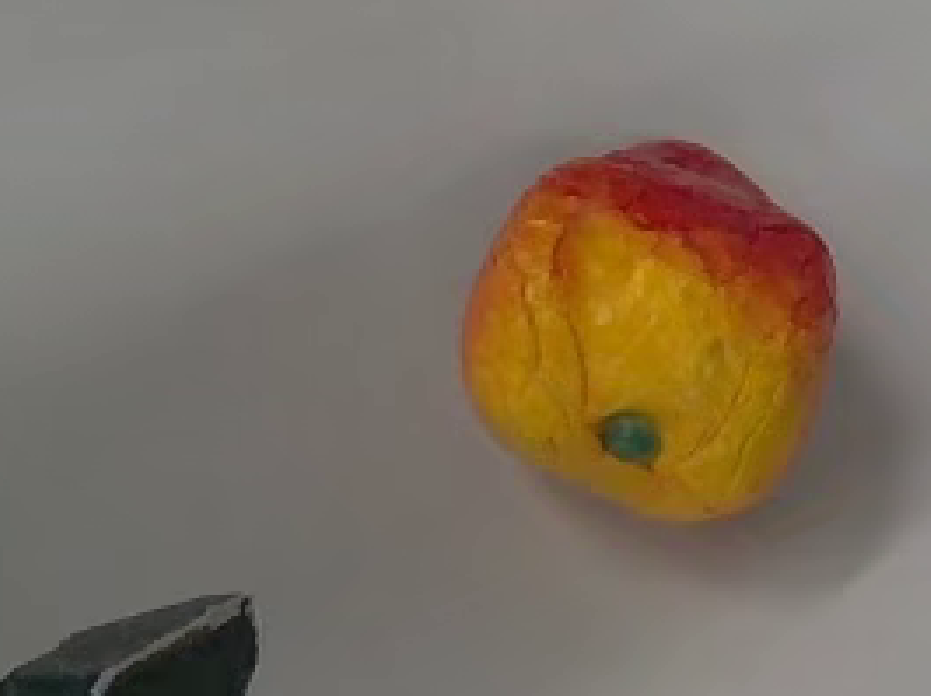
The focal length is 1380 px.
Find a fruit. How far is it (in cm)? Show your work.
Pixel: (656, 309)
Edge pixels: (495, 249), (816, 397)
Size in pixels = √((816 - 495)² + (397 - 249)²) = 353 px
Actual size ≈ 4.7 cm
Distance from the camera = focal length × actual size / size in pixels = 1380 × 4.7 / 353 = 18.4 cm
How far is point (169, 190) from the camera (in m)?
0.217
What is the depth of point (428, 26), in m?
0.238
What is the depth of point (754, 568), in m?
0.209
